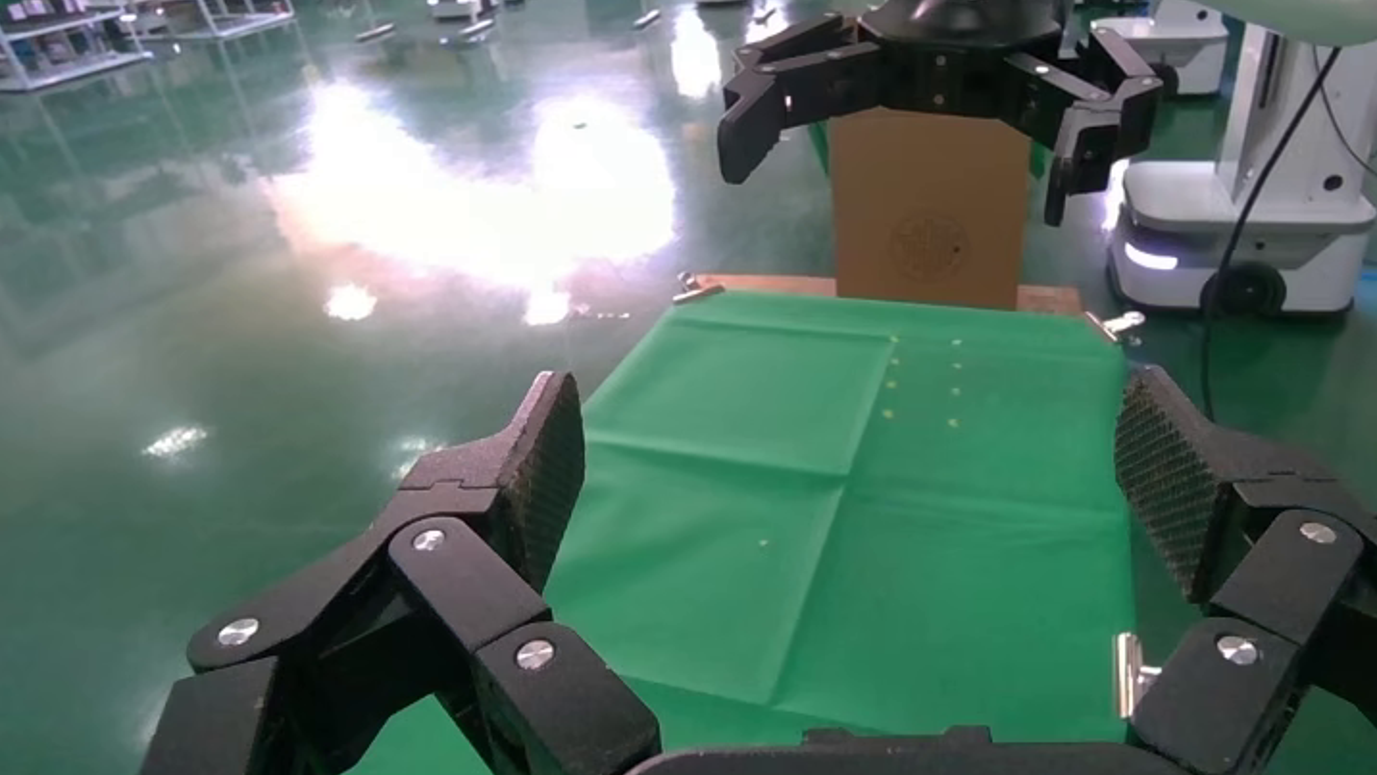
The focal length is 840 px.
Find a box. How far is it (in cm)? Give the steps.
Position in the image: (931, 170)
Edges: (833, 200), (1026, 216)
Apparent span = sqrt((1026 - 833)^2 + (216 - 200)^2) = 194 px
True span ≈ 32.7 cm
Distance from the camera = focal length * true span / apparent span = 840 * 32.7 / 194 = 141.6 cm
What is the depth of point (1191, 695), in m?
0.079
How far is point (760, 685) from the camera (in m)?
0.587
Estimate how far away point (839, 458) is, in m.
0.784
